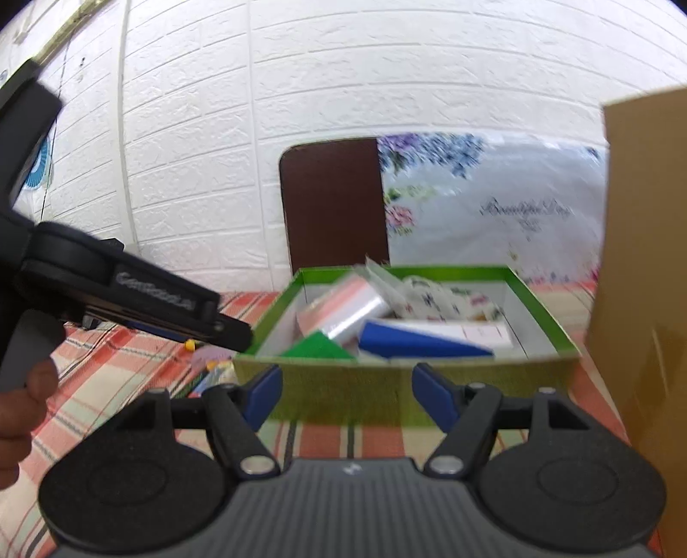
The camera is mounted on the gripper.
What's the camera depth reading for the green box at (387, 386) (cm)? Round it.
23
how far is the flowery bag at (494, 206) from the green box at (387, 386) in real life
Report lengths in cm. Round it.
38
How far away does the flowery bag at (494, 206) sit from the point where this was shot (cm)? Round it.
46
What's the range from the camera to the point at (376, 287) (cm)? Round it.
34
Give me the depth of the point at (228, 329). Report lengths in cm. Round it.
14
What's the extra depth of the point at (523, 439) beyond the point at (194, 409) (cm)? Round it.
12
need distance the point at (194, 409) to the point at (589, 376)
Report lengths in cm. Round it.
35
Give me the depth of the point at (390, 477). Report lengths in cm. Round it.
5
